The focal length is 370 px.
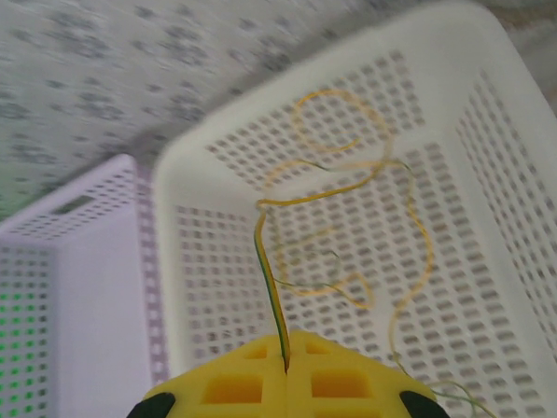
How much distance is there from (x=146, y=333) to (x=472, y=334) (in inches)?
9.99

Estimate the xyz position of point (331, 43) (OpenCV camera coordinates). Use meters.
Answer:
(0.055, -0.171, 0.376)

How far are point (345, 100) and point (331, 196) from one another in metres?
0.093

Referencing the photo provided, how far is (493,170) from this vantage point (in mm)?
244

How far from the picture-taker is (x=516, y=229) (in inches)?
9.05

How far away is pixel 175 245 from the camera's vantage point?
0.928ft

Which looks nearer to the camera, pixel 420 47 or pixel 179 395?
pixel 179 395

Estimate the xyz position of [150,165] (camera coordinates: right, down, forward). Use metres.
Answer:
(-0.175, -0.059, 0.500)

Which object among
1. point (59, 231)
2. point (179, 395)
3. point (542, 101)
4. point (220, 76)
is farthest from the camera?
point (59, 231)

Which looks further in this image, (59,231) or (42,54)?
(59,231)

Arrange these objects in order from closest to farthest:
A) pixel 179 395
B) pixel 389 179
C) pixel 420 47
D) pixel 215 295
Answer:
pixel 179 395, pixel 420 47, pixel 215 295, pixel 389 179

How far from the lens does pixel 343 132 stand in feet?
0.983

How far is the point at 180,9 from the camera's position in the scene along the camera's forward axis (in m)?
0.302

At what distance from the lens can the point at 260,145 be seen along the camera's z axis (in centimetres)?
30.4

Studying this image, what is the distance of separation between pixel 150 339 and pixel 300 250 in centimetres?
15.0

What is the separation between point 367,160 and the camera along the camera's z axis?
324 mm

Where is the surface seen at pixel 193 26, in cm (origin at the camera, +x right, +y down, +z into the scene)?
(-7.4, -15.9, 31.9)

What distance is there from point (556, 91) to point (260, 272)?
0.915 ft

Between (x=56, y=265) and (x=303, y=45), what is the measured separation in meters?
0.437

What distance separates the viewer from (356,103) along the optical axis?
275mm

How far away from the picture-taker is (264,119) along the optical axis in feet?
0.920

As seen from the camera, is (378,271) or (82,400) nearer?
(378,271)

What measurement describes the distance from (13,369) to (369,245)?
1.427 ft
